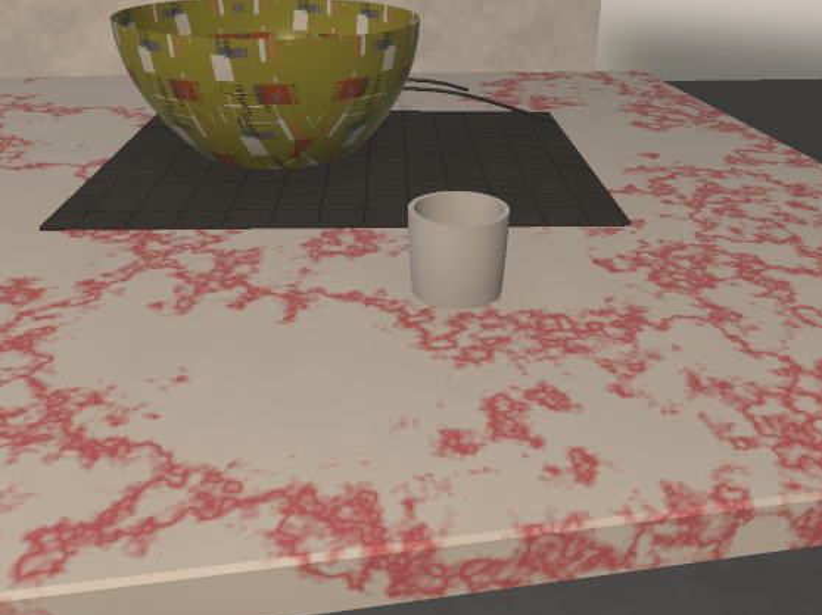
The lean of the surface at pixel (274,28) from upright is 13 deg.
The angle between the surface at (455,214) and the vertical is 1 deg.
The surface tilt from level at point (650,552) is 90 deg.
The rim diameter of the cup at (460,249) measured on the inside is 5 cm.
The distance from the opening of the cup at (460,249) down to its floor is 4 cm.
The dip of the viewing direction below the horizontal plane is 28 deg.
